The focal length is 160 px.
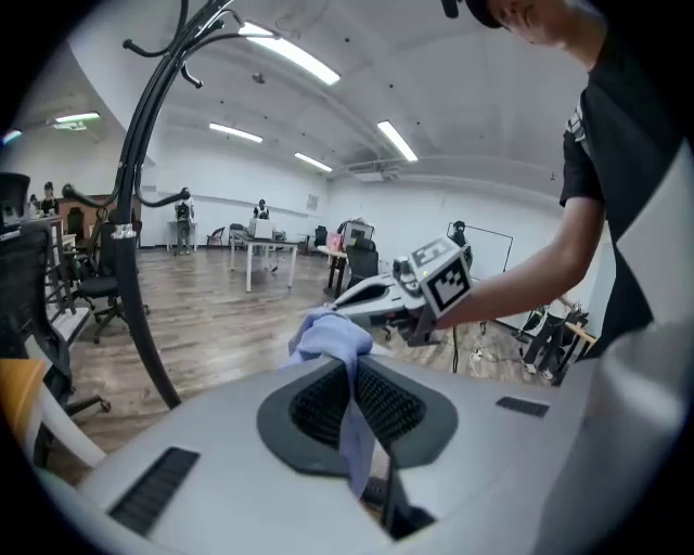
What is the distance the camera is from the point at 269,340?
1336 mm

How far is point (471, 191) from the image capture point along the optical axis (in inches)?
116.84

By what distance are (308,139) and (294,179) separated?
154.4 centimetres

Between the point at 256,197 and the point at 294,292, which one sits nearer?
the point at 294,292

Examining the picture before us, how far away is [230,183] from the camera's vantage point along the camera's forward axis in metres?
3.59

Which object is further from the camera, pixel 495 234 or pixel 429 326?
pixel 495 234

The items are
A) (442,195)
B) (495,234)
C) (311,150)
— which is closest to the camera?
(495,234)

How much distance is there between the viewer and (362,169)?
163.01 inches

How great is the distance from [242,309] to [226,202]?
390.1 centimetres

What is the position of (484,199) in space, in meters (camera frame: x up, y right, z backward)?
(1.732, 3.063, -2.803)

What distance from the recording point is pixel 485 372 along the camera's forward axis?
1.30 meters

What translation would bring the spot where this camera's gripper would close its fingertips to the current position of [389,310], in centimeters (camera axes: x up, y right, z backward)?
(1.1, 4.6, -9.0)

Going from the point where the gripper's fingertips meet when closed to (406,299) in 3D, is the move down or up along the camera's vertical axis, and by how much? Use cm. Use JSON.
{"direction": "up", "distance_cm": 2.5}

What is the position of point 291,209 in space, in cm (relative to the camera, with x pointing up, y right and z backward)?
(233.2, -192.7, -521.9)

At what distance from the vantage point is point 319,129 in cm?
309.3

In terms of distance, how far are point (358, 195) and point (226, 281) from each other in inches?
180.91

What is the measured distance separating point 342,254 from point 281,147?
429.2 centimetres

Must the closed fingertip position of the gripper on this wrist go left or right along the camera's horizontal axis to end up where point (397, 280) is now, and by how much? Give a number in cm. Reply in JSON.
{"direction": "right", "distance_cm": 6.9}

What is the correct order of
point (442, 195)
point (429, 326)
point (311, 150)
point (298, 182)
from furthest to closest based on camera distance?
point (298, 182)
point (311, 150)
point (442, 195)
point (429, 326)

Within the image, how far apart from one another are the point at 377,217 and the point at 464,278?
15.930 feet

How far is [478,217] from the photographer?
2919 mm

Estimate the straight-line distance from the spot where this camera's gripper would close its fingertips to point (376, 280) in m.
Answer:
0.17

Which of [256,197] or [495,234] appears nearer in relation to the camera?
[495,234]

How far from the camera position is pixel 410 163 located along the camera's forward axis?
351.9cm

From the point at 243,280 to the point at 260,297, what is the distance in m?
0.72

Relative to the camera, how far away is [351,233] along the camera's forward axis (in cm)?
238.0

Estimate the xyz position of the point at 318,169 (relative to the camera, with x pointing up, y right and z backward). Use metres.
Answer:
(3.835, -1.024, -5.135)
